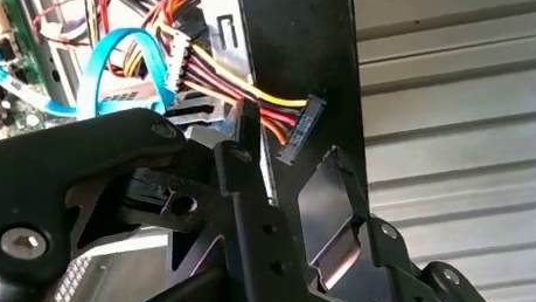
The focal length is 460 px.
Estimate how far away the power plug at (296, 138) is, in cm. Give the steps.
Actual span ≈ 2.4 cm
Endpoints: (284, 162), (319, 98)
Span in the image = √((319 - 284)² + (162 - 98)²) = 73 px
Depth = focal length · actual span / span in the image = 460 · 2.4 / 73 = 15.1 cm
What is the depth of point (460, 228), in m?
0.389
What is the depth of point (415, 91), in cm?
33.6
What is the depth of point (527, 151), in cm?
35.5
